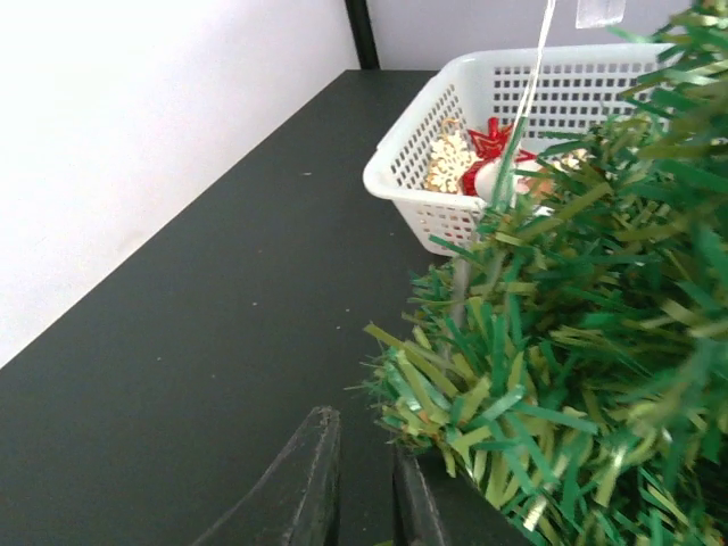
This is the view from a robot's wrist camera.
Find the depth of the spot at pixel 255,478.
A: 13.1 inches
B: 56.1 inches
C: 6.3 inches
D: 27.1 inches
A
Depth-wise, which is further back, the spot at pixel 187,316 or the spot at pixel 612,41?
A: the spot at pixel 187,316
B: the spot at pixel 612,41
B
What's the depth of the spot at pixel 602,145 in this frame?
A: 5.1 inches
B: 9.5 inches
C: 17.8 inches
A
